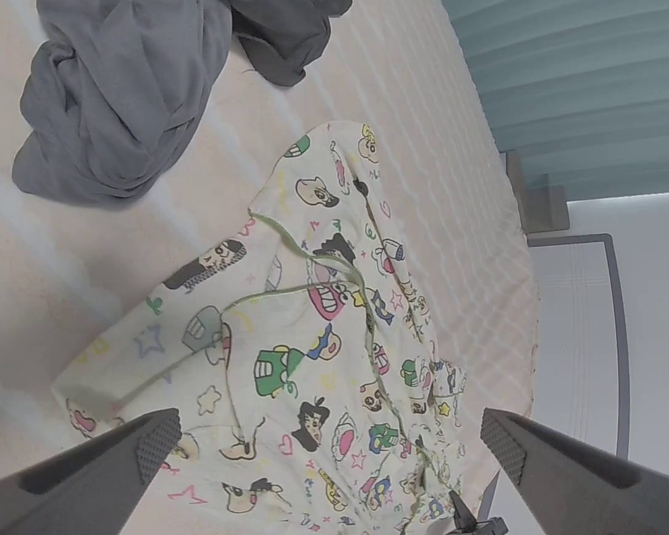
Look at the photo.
Operator: is the spot at (33, 238) closer than 0.06m to the camera
Robot: no
Operator: From where this photo was taken, how far away is the spot at (114, 365)? (Unit: meters)
Robot: 0.164m
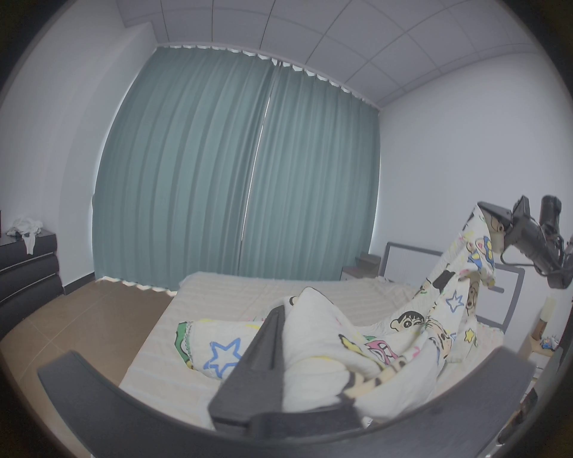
Operator: is the spot at (365, 148) closer than 2.4m to the camera
Robot: yes
Operator: From where this photo was taken, how far away is the spot at (282, 175)? (Unit: meters)
Robot: 1.529m
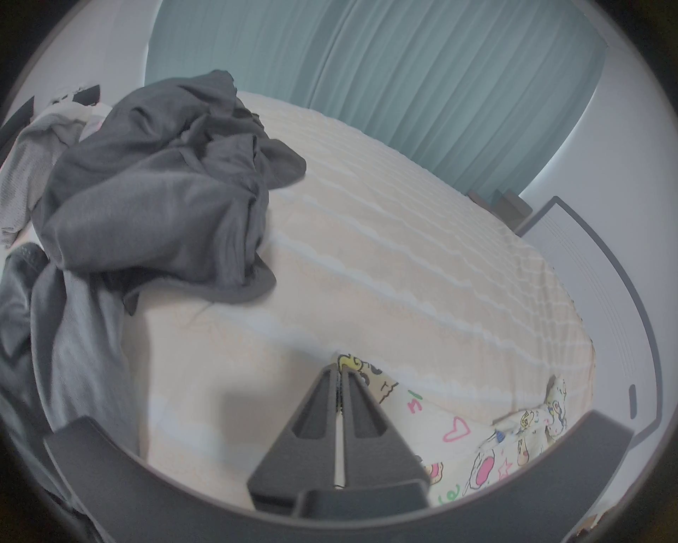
Operator: is the spot at (434, 305) closer than 0.08m to the camera
Robot: no
Operator: From where this photo was taken, how far away is the spot at (404, 375)? (Unit: meters)
Robot: 0.121m
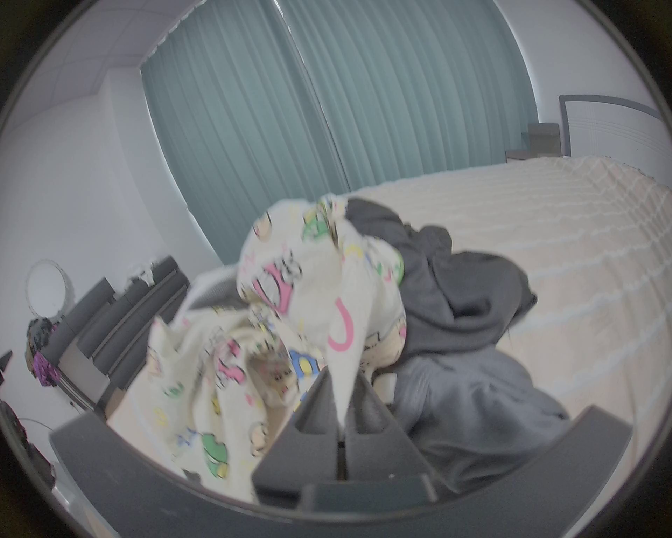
Operator: is the spot at (418, 191) closer than 0.46m to the camera
Robot: no
Operator: From where this photo was taken, how far away is the spot at (376, 144)? (Unit: meters)
Robot: 1.110m
